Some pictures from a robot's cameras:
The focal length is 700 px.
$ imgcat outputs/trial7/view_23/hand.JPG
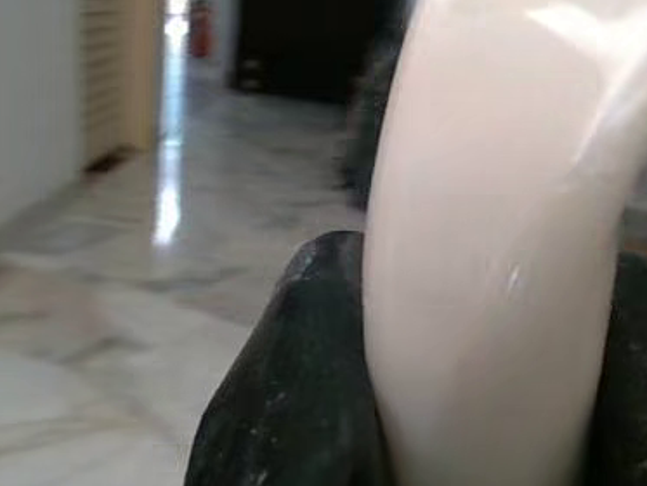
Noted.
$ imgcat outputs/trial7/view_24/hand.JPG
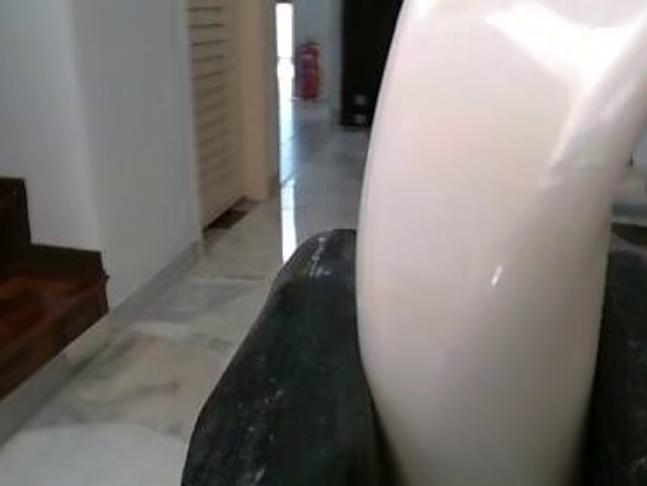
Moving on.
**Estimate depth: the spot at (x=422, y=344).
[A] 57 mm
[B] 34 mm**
[A]

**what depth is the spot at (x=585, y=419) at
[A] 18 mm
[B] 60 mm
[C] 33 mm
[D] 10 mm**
[B]

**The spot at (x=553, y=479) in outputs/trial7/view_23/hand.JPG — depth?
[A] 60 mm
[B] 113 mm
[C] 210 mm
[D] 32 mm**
[A]

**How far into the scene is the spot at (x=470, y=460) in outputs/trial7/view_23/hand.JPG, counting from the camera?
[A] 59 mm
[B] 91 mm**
[A]

